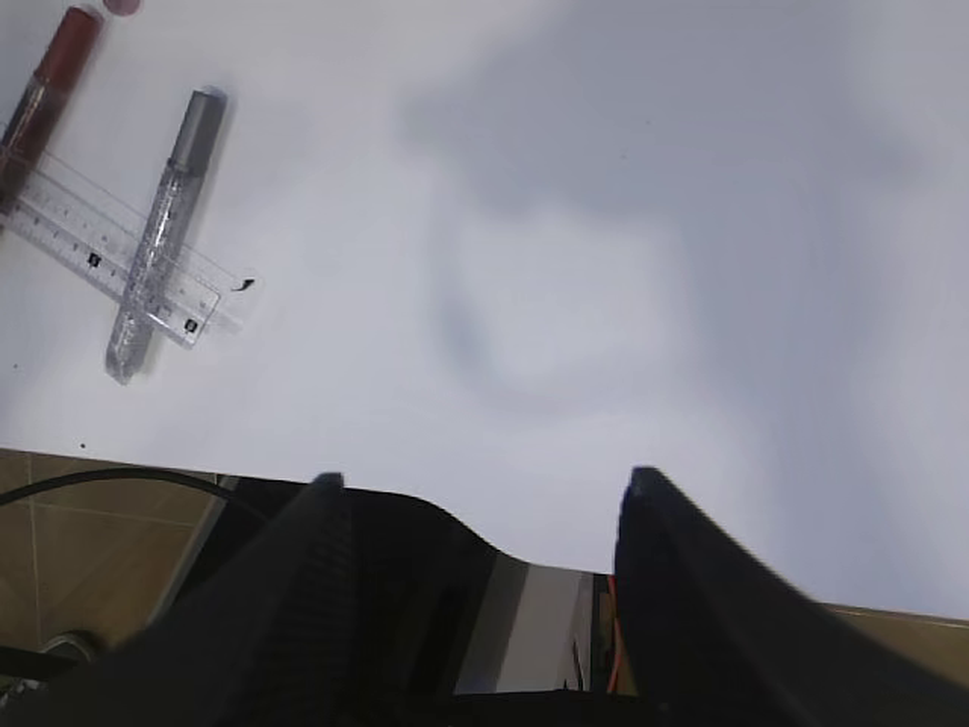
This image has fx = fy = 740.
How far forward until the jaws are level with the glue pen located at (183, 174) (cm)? To be level with the glue pen located at (183, 174), the gripper must still advance 20.7 centimeters.
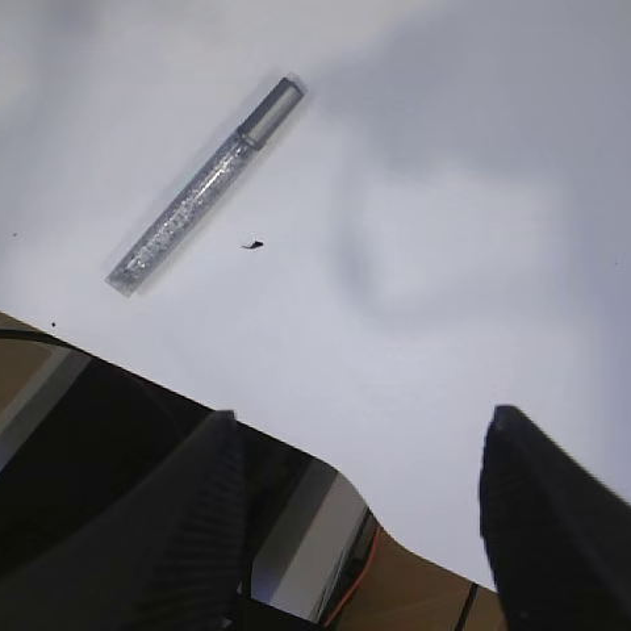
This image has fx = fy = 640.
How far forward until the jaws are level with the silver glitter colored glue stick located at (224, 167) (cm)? To be level with the silver glitter colored glue stick located at (224, 167), the gripper must still advance 19.3 centimeters.
